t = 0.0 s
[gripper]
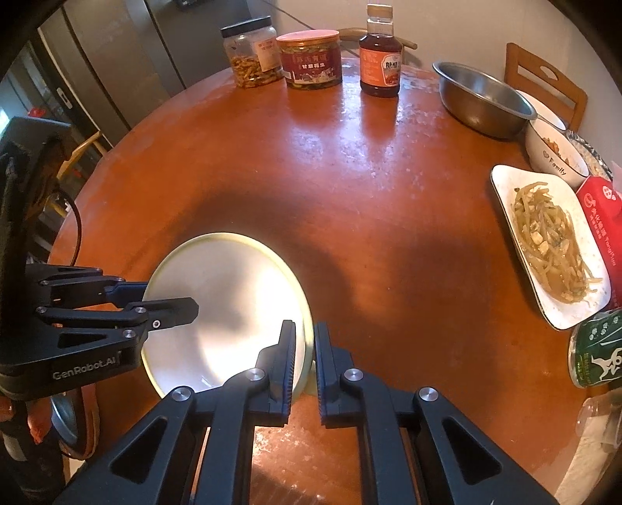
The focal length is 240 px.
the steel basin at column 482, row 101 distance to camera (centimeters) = 18
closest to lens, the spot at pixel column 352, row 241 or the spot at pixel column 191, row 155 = spot at pixel column 352, row 241
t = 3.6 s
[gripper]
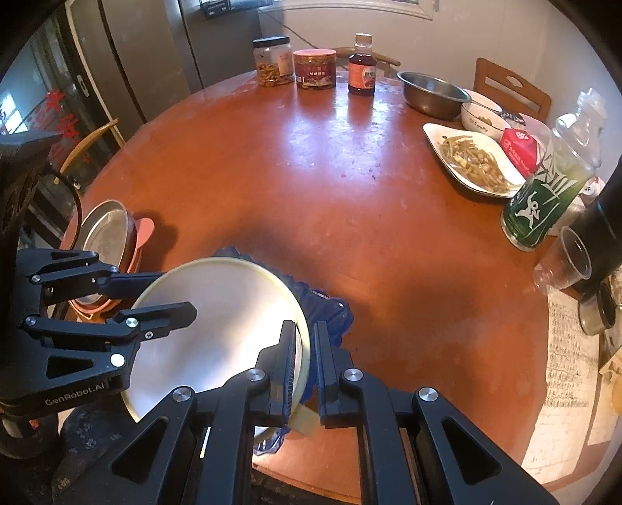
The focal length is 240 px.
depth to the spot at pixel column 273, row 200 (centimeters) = 27
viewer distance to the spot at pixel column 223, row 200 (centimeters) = 28
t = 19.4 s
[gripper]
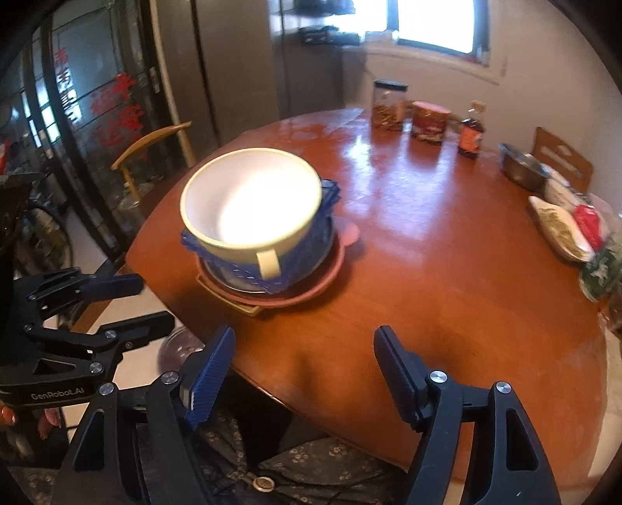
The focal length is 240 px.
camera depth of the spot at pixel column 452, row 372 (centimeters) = 17
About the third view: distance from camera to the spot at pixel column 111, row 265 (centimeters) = 128
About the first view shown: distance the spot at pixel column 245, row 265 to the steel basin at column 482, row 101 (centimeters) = 32
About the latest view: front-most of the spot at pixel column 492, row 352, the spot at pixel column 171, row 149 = spot at pixel column 492, row 352
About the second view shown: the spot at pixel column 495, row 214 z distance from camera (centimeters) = 25
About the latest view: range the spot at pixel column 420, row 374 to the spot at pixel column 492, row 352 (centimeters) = 18
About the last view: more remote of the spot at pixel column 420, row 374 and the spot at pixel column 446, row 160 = spot at pixel column 446, row 160
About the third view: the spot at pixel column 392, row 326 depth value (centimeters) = 21
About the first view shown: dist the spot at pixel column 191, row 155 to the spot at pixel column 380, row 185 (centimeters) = 24
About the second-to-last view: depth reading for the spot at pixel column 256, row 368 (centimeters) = 8
